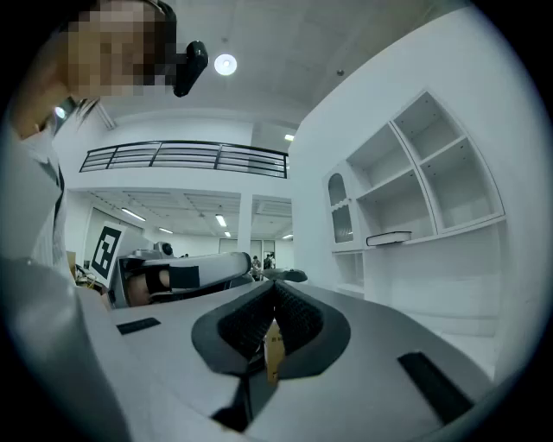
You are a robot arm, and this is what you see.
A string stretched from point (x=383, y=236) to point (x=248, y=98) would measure 404 cm.
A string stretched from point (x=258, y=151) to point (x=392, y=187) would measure 296 cm.
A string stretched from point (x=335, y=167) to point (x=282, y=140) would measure 321 cm.
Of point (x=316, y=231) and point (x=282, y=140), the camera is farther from point (x=282, y=140).
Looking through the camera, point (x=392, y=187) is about 59 cm away.
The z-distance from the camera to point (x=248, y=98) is 265 cm.
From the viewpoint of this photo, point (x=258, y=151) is 293 cm away.
